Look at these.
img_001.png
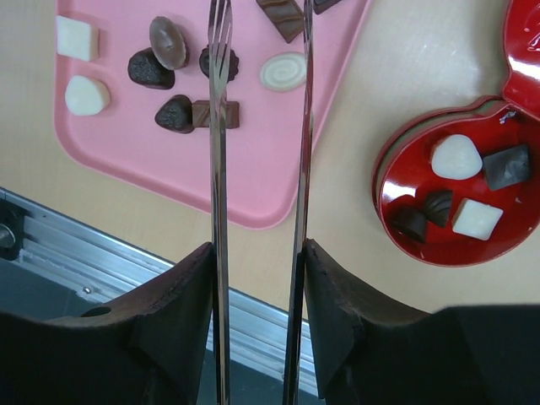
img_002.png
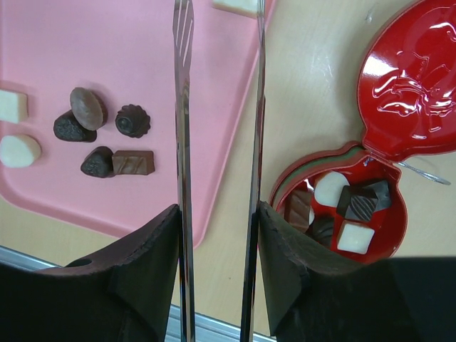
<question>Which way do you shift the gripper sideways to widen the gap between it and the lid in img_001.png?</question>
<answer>left</answer>
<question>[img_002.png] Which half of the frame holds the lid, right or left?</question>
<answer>right</answer>
